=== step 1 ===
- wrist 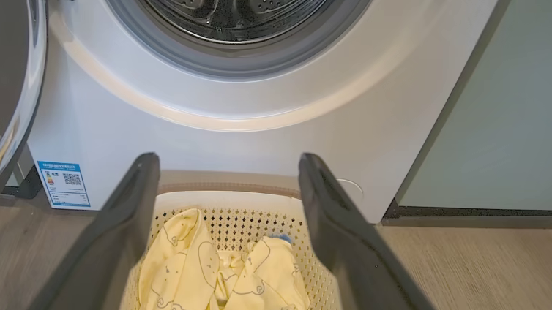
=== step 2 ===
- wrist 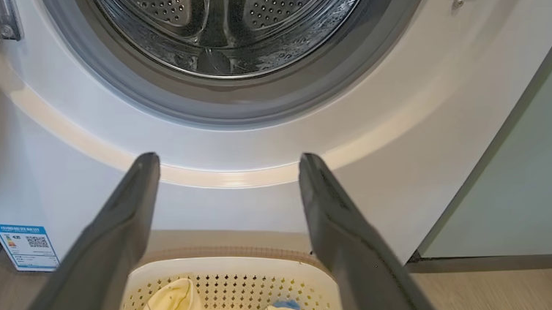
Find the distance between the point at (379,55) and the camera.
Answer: about 34.2 cm
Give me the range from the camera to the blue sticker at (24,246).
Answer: about 47.2 cm
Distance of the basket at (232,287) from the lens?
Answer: about 48.7 cm
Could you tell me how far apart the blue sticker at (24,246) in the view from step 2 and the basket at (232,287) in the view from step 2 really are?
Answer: about 29.2 cm
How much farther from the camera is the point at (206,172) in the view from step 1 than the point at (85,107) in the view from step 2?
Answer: 22.3 cm
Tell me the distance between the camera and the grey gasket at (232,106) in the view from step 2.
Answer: about 36.8 cm
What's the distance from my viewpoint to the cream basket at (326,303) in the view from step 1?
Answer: about 48.7 cm
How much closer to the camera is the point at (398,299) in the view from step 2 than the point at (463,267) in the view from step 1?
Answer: 63.0 cm
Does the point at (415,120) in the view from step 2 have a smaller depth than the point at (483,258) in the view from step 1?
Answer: yes
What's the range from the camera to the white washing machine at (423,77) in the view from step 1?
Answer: about 46.9 cm
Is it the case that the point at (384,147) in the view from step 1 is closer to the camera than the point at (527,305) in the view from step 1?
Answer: yes
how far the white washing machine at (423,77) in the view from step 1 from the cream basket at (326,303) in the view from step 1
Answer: about 31.1 cm
